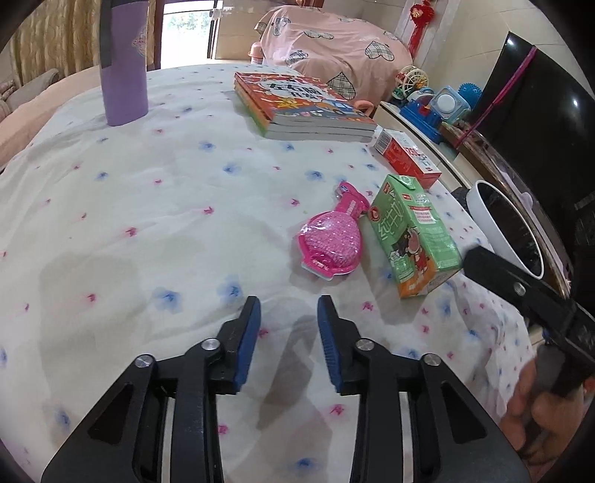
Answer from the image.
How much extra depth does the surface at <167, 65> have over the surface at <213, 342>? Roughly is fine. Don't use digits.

One thousand eight hundred seventeen millimetres

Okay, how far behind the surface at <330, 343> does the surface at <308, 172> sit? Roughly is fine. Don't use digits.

One hundred fifteen millimetres

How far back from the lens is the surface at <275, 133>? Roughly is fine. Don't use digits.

Two hundred eighteen millimetres

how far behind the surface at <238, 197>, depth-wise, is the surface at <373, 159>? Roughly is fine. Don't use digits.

Eighty-two millimetres

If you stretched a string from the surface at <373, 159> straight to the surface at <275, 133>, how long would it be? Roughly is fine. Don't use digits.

One hundred twenty-one millimetres

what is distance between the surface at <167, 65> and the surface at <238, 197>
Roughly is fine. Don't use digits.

Three thousand one hundred thirty-seven millimetres

